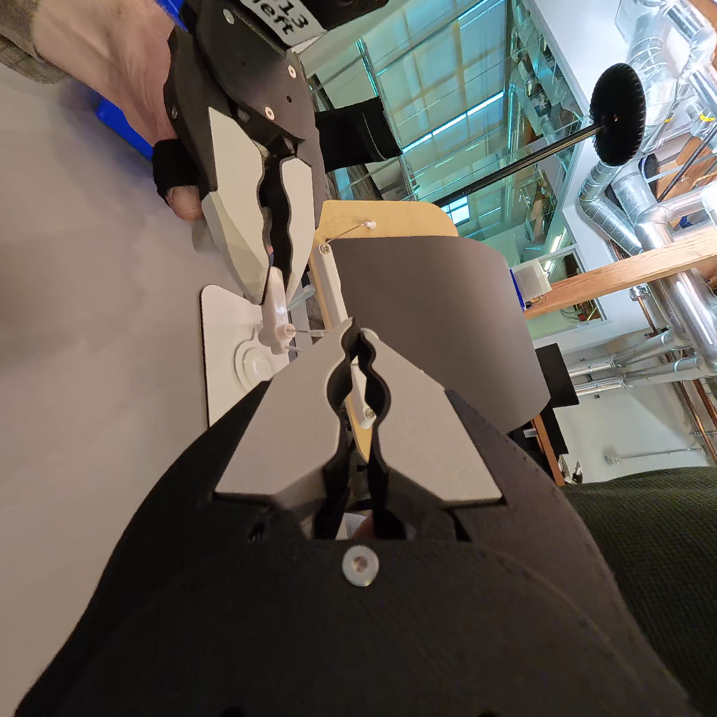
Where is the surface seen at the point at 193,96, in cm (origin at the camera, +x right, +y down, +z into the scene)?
(-7.7, -12.2, 14.0)

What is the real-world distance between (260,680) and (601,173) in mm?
3862

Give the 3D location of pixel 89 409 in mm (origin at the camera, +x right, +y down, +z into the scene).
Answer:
(-221, 42, 248)

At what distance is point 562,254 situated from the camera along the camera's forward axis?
3553 millimetres

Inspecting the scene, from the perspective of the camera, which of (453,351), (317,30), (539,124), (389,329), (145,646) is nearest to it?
(145,646)

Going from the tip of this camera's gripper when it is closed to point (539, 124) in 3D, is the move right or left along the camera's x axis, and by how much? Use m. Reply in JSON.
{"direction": "right", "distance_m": 2.541}

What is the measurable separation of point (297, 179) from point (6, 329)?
23.7cm

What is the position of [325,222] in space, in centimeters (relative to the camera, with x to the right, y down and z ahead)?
(-4.1, -16.7, 37.0)

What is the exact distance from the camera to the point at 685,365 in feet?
7.889

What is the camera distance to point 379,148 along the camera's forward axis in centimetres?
126.8

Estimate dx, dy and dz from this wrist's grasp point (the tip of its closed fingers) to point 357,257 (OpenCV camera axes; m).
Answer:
(-0.002, -0.110, 0.218)

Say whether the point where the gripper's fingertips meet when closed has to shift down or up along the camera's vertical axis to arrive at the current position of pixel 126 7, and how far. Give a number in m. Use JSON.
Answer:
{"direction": "up", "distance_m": 0.179}

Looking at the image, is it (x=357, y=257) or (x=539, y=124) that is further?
(x=539, y=124)

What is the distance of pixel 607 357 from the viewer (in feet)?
11.754

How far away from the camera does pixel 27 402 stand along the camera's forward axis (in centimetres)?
21.6

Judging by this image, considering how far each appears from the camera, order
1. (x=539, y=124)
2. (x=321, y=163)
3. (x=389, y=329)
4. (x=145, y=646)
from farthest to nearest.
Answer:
(x=539, y=124) → (x=389, y=329) → (x=321, y=163) → (x=145, y=646)

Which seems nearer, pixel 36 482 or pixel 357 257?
pixel 36 482

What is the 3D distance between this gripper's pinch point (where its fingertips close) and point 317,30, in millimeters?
165

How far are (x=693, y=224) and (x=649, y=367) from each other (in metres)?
1.381

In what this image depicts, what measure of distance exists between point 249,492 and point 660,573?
289 millimetres

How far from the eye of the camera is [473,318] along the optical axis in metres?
0.433

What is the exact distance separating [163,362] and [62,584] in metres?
0.188

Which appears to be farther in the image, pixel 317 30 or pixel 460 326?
pixel 460 326

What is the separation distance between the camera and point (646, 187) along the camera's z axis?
2.705 meters

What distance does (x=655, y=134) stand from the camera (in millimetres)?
2494

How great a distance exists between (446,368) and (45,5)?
420 mm

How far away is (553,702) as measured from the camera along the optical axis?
0.037 meters
